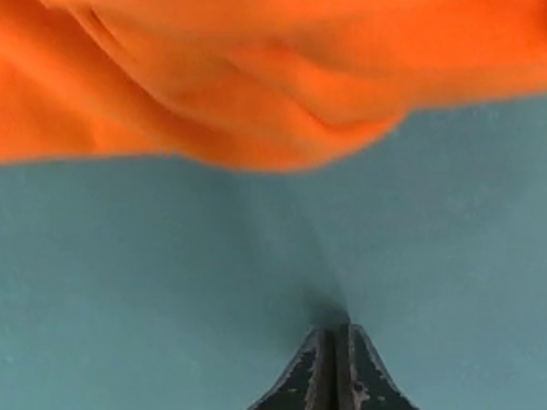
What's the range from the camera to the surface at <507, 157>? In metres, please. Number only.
0.14
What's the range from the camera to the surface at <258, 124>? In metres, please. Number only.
0.12
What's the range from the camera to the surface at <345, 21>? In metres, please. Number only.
0.11
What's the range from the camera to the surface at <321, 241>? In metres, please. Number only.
0.14
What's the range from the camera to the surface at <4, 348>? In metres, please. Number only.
0.14
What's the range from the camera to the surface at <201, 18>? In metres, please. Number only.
0.11
